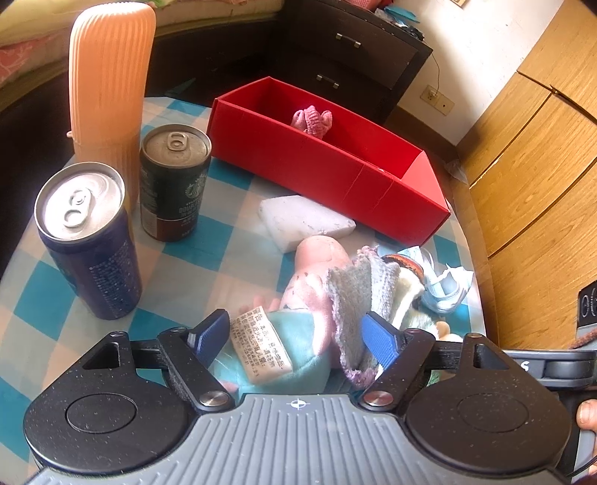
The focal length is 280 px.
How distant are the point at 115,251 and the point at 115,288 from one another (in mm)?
36

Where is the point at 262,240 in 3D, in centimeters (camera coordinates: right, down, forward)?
(-3.5, -1.2, 26.8)

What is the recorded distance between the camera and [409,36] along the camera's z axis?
0.661m

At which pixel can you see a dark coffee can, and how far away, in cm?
[172, 183], 17.0 cm

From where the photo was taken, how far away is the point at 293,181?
28.8 centimetres

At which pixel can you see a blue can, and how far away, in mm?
(86, 239), 96 mm

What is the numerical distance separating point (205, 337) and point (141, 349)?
0.026 metres

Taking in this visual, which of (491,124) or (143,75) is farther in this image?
(491,124)

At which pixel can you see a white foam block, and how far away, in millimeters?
[302,220], 277 millimeters

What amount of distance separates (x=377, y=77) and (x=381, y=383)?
3.345ft

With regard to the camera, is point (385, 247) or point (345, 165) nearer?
point (345, 165)

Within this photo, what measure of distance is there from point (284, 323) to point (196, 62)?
2.257 feet

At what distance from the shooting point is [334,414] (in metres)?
0.056

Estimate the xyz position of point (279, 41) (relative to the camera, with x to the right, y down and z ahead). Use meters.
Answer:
(-0.072, -0.773, 0.808)

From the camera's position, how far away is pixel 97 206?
0.104 meters

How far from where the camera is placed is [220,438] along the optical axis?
0.048m

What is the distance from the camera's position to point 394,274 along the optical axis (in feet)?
0.585

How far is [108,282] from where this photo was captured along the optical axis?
0.417ft

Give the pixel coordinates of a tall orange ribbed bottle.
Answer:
(108,75)

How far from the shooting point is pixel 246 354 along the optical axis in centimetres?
13.7

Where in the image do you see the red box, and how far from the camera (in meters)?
(336, 175), 0.273 meters

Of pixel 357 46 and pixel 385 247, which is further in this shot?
pixel 357 46
